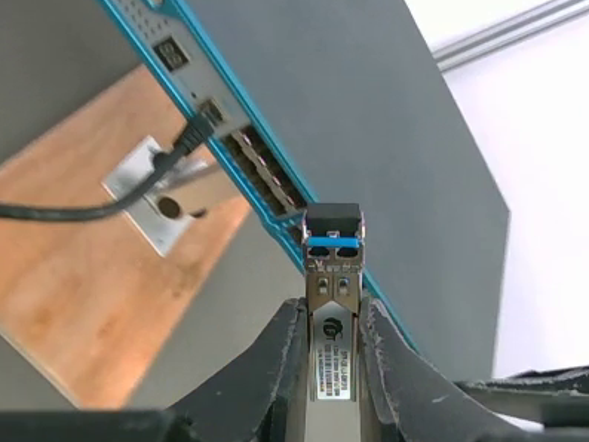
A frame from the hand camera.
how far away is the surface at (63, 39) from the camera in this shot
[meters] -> 0.607
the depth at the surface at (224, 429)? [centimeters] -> 7.0
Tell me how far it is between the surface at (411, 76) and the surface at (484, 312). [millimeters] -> 210
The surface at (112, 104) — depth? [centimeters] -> 62.5
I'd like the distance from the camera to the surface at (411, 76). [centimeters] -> 48.8
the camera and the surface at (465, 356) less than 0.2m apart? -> no
